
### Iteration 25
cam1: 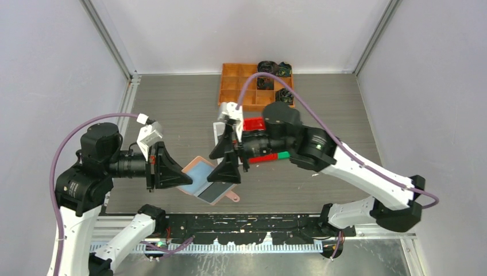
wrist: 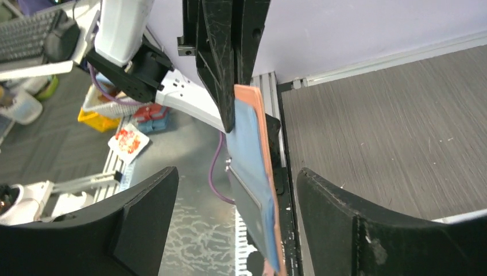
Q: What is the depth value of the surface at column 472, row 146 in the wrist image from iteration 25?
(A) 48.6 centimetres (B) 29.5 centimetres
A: A

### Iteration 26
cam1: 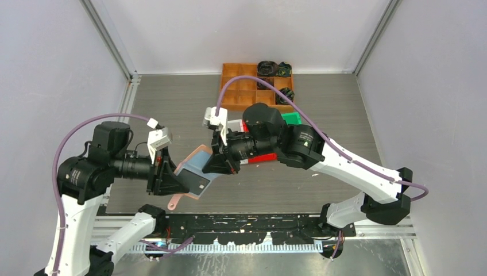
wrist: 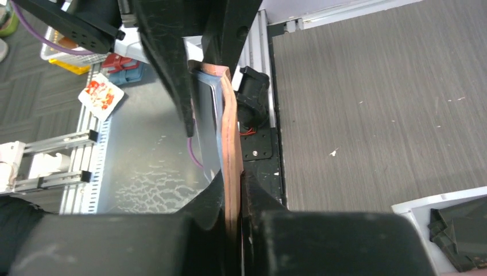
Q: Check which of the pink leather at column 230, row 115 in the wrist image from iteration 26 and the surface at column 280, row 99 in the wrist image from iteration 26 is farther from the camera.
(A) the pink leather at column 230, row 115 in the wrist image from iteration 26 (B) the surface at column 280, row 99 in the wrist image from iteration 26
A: B
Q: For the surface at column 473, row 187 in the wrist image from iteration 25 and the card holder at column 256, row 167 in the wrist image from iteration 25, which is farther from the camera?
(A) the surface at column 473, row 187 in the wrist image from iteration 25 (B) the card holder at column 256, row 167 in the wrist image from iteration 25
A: A
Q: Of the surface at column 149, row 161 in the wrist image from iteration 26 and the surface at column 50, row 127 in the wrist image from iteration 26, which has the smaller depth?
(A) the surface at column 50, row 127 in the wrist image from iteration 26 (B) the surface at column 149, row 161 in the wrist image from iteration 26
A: B
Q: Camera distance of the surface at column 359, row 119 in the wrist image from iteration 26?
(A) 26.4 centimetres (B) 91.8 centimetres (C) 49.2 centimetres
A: C
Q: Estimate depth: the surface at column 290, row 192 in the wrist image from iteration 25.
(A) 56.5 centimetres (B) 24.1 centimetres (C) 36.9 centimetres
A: A
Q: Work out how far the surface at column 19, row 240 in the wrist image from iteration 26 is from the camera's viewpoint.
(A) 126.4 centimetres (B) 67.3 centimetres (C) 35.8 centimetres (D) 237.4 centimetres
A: B
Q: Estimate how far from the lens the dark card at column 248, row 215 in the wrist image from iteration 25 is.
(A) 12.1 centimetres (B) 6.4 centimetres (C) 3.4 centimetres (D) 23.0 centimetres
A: D
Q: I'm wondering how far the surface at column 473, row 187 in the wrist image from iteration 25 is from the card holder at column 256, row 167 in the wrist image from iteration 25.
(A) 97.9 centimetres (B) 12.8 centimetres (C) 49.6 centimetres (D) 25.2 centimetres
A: C
